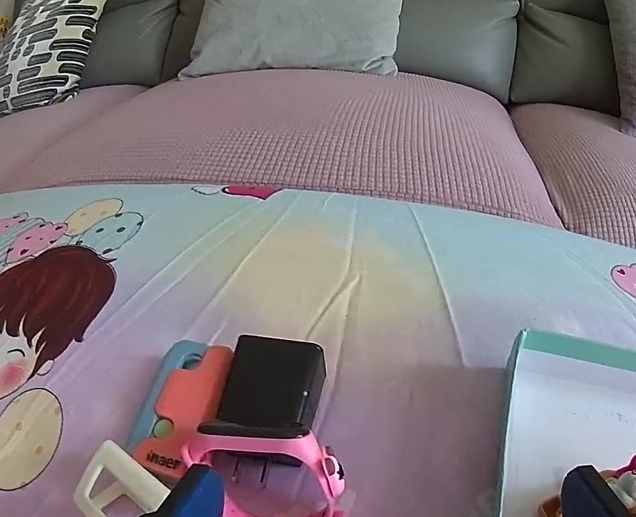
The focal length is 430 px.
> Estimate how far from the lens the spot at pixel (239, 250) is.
29.0 cm
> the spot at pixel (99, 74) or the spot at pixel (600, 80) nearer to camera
The spot at pixel (600, 80)
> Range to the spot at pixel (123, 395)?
20.1 cm
